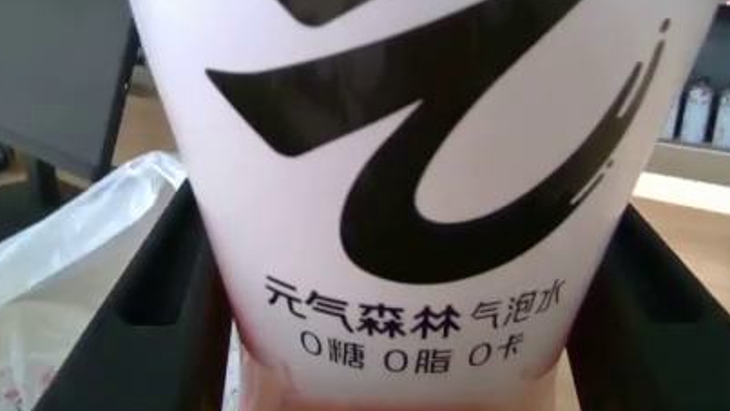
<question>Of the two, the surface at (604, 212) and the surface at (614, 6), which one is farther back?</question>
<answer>the surface at (604, 212)</answer>
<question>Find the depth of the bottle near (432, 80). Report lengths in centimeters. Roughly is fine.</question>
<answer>roughly 5 cm</answer>
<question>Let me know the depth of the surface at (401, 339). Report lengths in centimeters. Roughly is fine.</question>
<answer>roughly 8 cm</answer>
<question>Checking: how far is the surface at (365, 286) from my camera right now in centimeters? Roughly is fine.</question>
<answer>roughly 7 cm</answer>
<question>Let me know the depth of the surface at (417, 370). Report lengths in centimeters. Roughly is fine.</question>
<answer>roughly 8 cm</answer>
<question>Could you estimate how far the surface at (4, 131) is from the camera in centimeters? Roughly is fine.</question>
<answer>roughly 67 cm</answer>
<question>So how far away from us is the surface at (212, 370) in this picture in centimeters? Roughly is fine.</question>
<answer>roughly 9 cm</answer>
